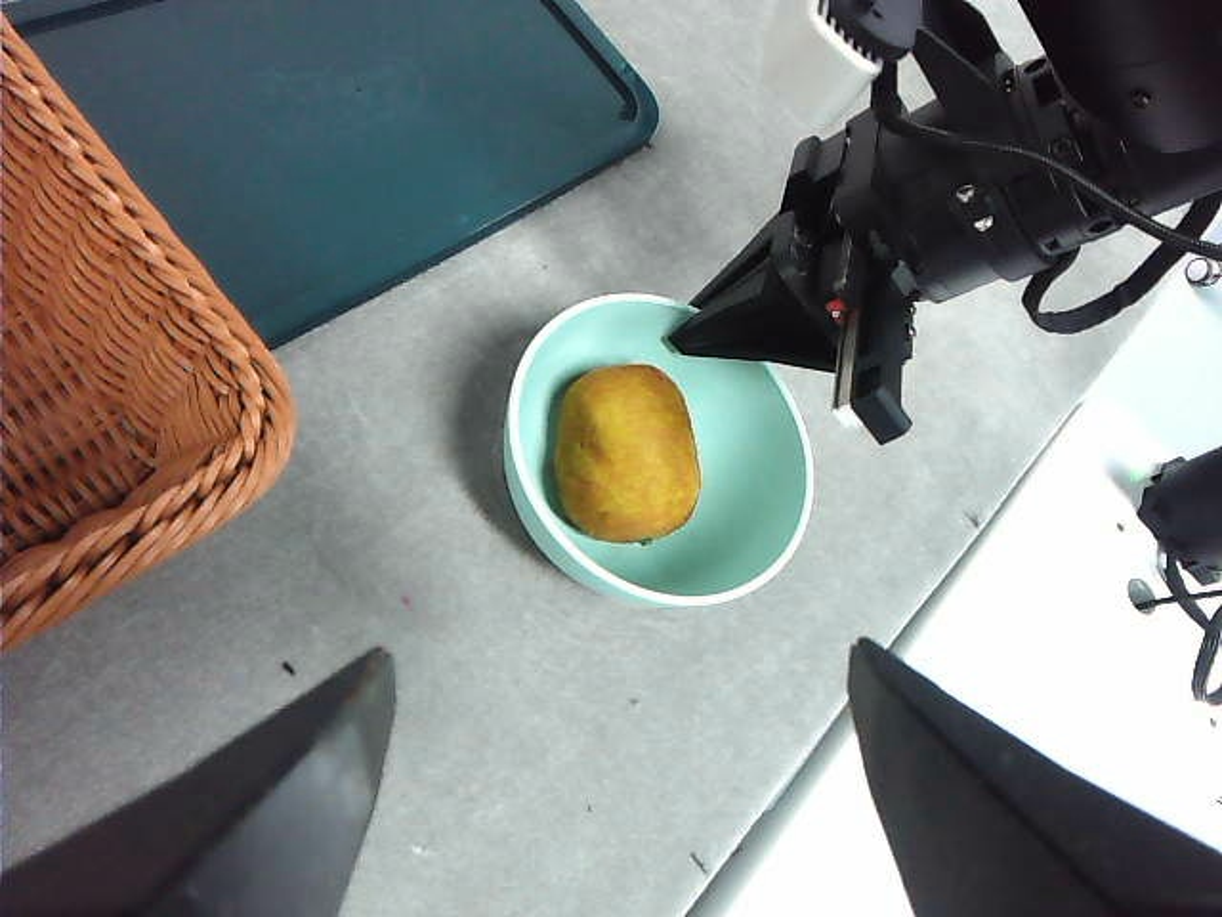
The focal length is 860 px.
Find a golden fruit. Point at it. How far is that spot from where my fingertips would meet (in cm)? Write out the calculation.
Where the fingertips would meet: pixel (632, 668), depth: about 12.3 cm
Golden fruit: pixel (625, 453), depth: about 31.2 cm
Forward = object depth - fingertip depth = 31.2 - 12.3 = 18.9 cm
Right of the fingertips: about -0.1 cm
Down from the fingertips: about -3.2 cm
Distance = sqrt(forward^2 + right^2 + down^2) = sqrt(18.9^2 + (-0.1)^2 + (-3.2)^2) = 19.2 cm
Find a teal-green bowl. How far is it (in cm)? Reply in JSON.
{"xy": [755, 497], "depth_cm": 34.5}
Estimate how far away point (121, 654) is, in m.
0.27
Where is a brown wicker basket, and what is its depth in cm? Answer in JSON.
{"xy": [96, 344], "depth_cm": 27.7}
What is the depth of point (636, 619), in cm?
34.1
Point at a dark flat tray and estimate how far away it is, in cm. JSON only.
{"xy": [346, 134], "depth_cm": 36.4}
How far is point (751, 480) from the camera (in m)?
0.35
